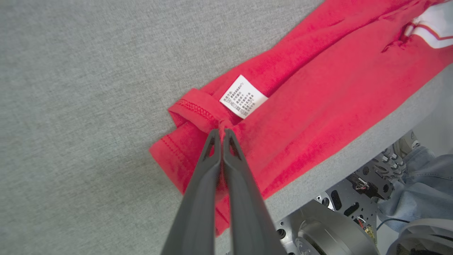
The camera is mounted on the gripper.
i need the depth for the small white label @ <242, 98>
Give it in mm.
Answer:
144
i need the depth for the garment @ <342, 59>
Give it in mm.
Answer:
155
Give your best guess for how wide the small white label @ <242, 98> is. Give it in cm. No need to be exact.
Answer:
3
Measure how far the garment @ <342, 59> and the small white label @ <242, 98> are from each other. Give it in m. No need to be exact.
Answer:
0.10
